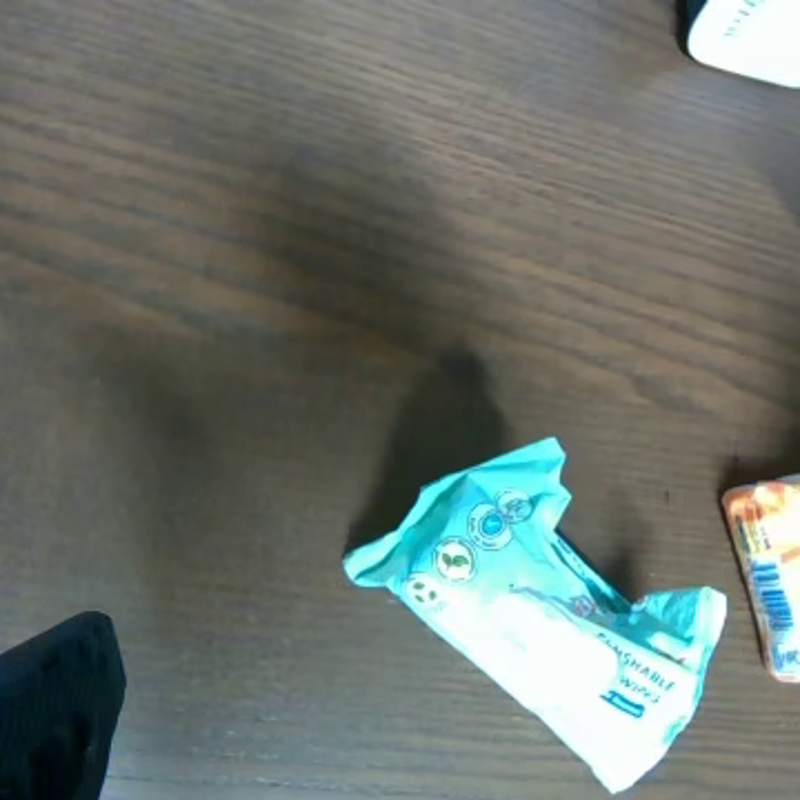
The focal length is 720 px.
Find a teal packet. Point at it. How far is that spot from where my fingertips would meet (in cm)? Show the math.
Where the fingertips would meet: pixel (455, 657), depth: about 9.5 cm
Teal packet: pixel (596, 656), depth: about 21.1 cm
Ahead = object depth - fingertip depth = 21.1 - 9.5 = 11.6 cm
Right of the fingertips: about 4.0 cm
Down from the fingertips: about 4.1 cm
Distance = sqrt(ahead^2 + right^2 + down^2) = sqrt(11.6^2 + 4.0^2 + 4.1^2) = 12.9 cm
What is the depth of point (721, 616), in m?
0.224
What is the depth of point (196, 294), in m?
0.248
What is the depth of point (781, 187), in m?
0.352
